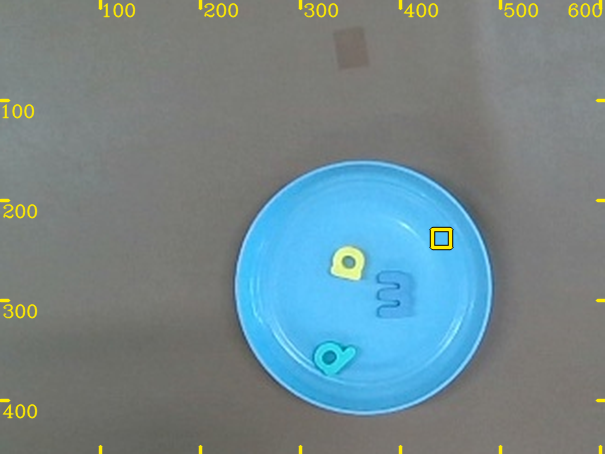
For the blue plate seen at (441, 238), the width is twenty centimetres.
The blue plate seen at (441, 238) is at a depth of fifty-seven centimetres.
